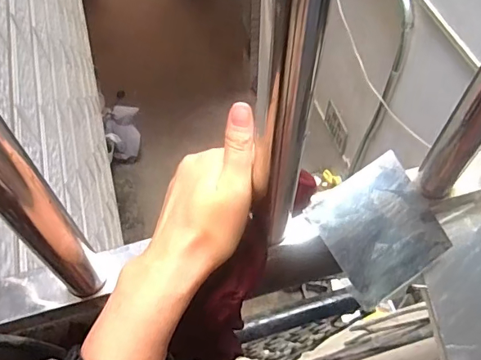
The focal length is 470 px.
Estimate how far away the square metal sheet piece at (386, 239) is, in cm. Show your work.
Endpoints: (346, 179), (411, 280)
Physical span ≈ 10.3 cm
Span in pixels = √((411 − 346)² + (280 − 179)²) = 120 px
Depth = focal length × physical span / span in pixels = 470 × 10.3 / 120 = 40.3 cm
